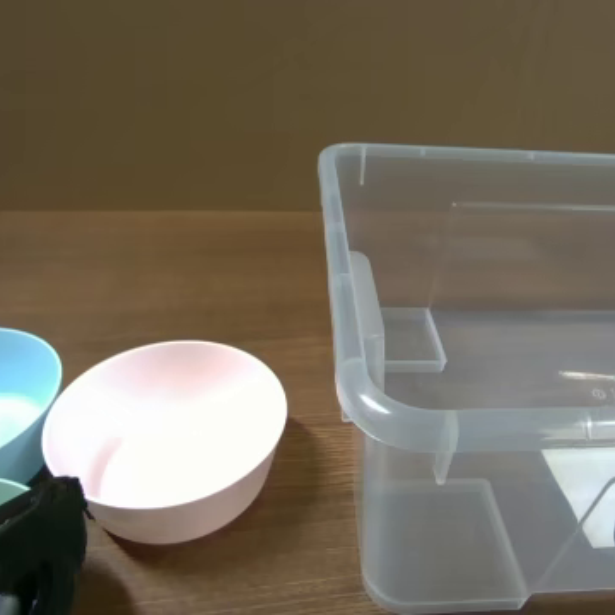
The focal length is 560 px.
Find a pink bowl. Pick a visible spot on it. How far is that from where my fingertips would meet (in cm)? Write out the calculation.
Where the fingertips would meet: at (349, 505), depth: about 9.5 cm
Pink bowl: at (166, 421), depth: about 33.0 cm
Ahead = object depth - fingertip depth = 33.0 - 9.5 = 23.5 cm
Right of the fingertips: about -11.1 cm
Down from the fingertips: about 3.3 cm
Straight-line distance = sqrt(ahead^2 + right^2 + down^2) = sqrt(23.5^2 + (-11.1)^2 + 3.3^2) = 26.2 cm
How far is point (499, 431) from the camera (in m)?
0.165
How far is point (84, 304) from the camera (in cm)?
44.1
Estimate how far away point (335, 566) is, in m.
0.266
